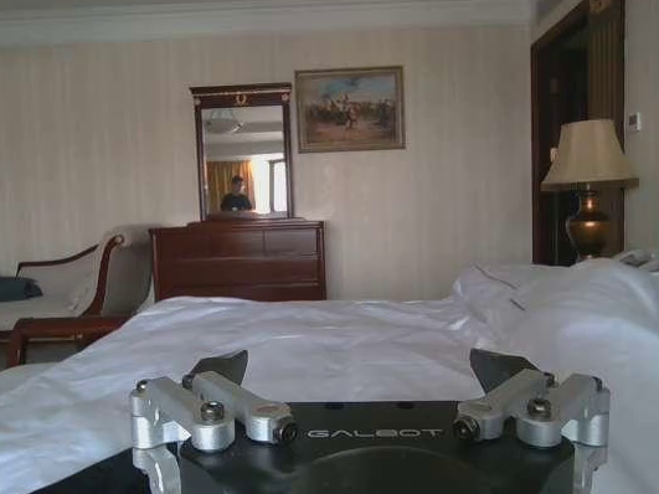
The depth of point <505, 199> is 12 feet.
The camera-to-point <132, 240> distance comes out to 10 feet.
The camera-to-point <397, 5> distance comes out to 11 feet.
